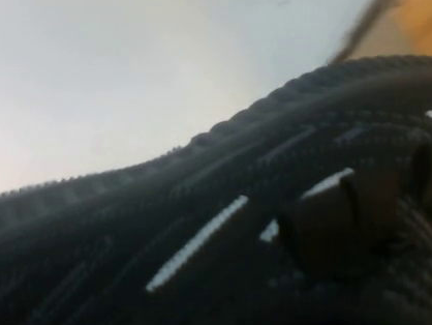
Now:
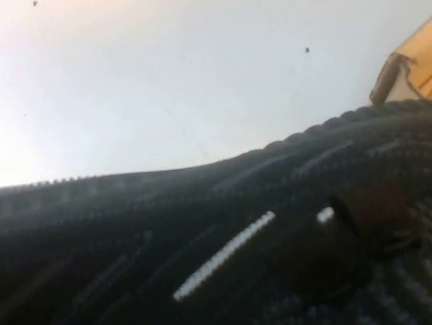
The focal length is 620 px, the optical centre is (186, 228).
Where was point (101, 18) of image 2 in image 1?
out of view
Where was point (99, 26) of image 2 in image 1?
out of view
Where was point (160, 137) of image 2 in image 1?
[123, 62]
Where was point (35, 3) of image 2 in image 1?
out of view
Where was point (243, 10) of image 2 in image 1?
out of view
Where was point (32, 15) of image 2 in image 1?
out of view
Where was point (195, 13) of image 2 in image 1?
out of view
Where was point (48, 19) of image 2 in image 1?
out of view
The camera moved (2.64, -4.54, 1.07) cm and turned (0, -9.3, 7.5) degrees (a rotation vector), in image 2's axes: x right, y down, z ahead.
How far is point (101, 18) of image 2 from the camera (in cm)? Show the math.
In image 1: out of view, so can't triangulate
Depth ~ 39.5 cm
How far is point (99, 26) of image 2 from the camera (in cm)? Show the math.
In image 1: out of view, so can't triangulate
Depth ~ 39.5 cm
